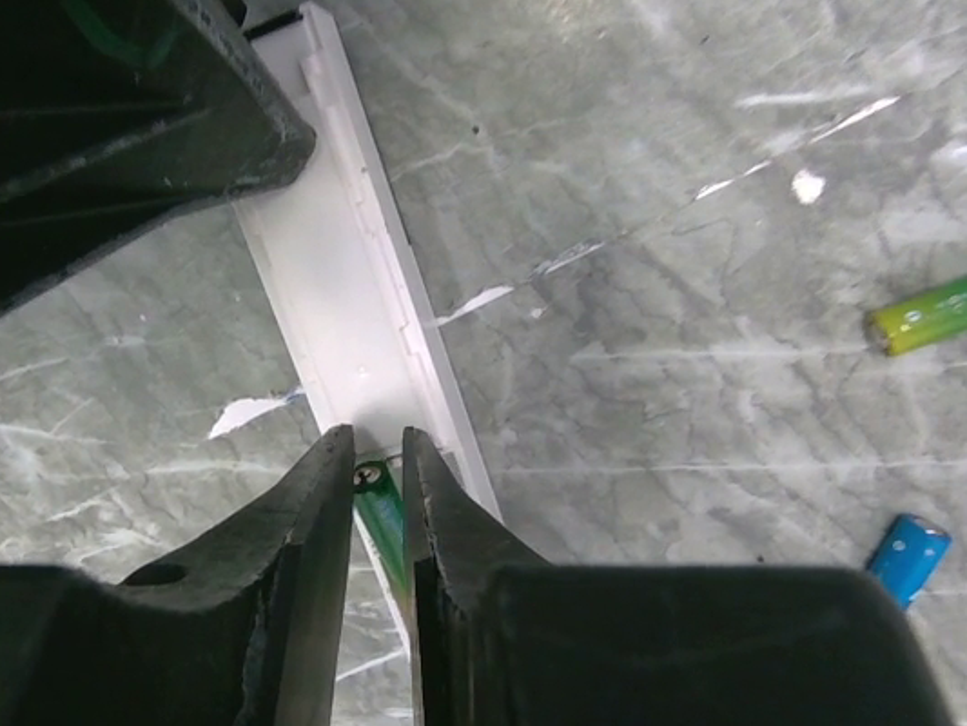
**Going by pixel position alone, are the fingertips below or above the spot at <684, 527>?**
above

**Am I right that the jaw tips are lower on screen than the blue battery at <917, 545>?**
no

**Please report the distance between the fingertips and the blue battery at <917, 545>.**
4.9 in

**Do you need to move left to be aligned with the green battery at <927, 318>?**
no

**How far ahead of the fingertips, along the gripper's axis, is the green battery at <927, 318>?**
0.6 in

